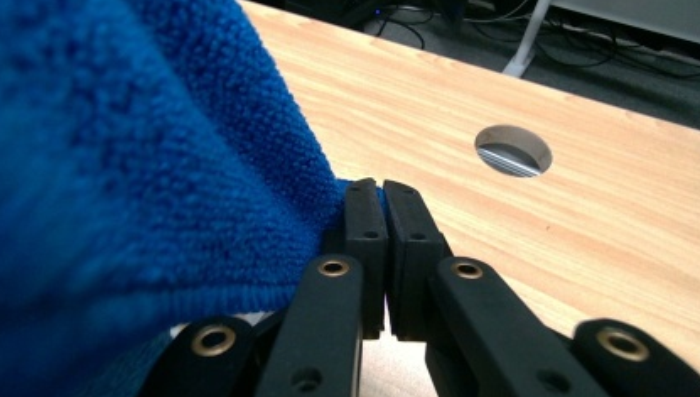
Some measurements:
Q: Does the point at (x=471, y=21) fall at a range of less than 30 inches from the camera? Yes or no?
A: No
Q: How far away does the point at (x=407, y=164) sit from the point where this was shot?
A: 9.3 inches
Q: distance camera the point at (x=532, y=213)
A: 8.3 inches
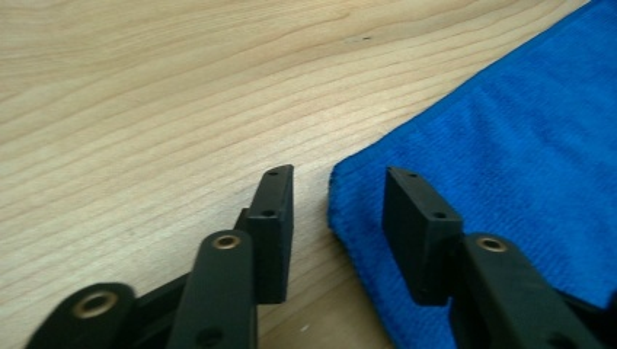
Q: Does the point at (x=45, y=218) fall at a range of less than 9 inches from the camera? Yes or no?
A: Yes
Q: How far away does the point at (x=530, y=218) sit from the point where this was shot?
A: 4.5 inches
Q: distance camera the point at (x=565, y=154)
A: 5.8 inches
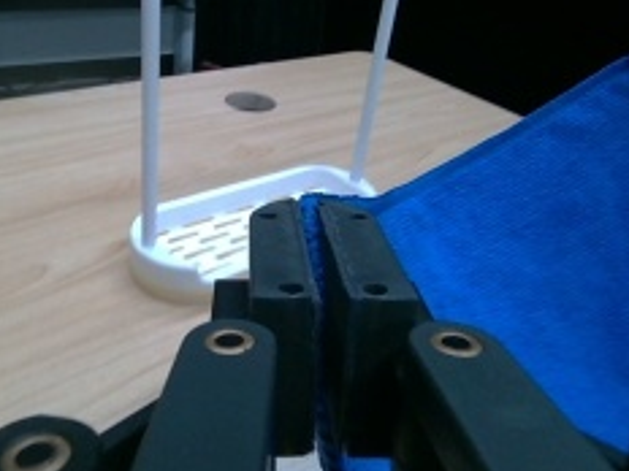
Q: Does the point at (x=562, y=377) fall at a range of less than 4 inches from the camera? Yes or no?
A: No
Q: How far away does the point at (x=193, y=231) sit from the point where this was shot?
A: 13.7 inches
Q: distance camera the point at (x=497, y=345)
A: 2.9 inches
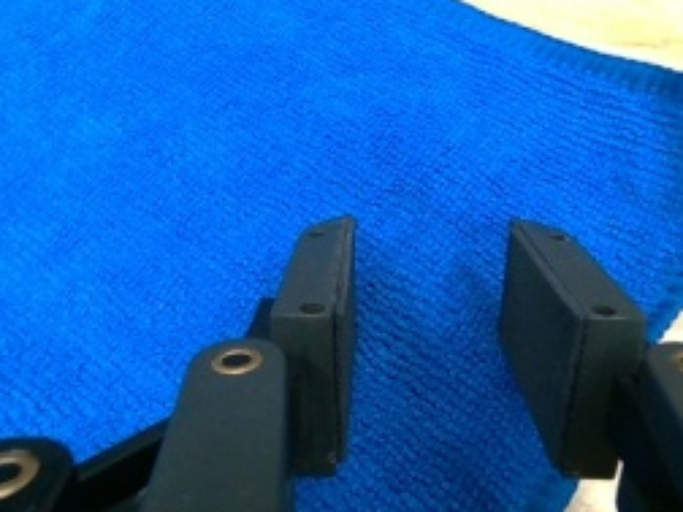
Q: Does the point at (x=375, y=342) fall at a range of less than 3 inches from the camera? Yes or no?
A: No
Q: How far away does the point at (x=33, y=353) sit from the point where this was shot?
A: 4.1 inches
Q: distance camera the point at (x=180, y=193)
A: 4.7 inches
